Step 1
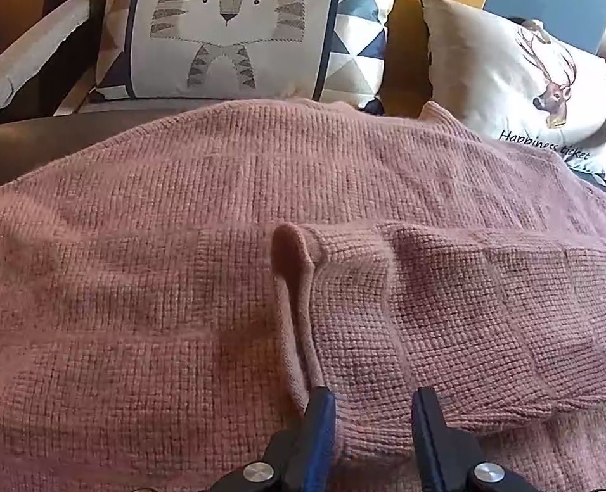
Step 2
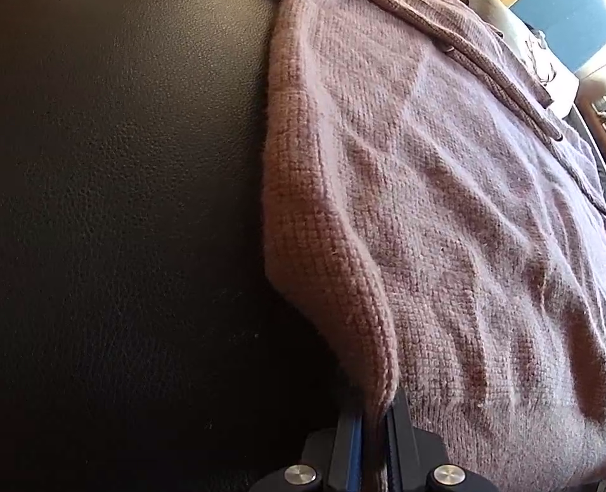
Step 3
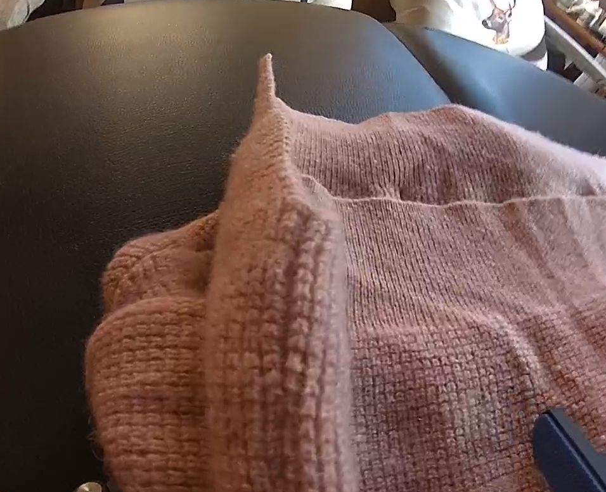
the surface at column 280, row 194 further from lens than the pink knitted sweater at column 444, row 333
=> No.
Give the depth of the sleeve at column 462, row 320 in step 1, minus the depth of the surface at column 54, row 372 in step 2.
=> 8.2 cm.
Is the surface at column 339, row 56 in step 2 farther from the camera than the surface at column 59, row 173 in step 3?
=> Yes.
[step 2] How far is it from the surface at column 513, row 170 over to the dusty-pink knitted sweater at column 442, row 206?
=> ~10.3 cm.
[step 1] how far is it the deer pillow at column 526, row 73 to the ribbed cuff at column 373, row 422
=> ~71.6 cm.
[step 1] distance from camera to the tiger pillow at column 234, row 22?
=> ~54.4 cm.
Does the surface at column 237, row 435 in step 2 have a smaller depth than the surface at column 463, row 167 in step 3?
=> Yes.
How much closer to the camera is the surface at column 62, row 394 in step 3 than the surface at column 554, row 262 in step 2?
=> 9.4 cm.
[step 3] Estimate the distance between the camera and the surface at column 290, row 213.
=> ~7.7 cm.
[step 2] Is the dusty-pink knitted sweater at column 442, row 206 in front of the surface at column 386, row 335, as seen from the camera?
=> No.
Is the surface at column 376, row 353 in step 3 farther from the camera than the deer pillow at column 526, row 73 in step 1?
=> No.
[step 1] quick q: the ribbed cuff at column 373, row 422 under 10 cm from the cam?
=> No.
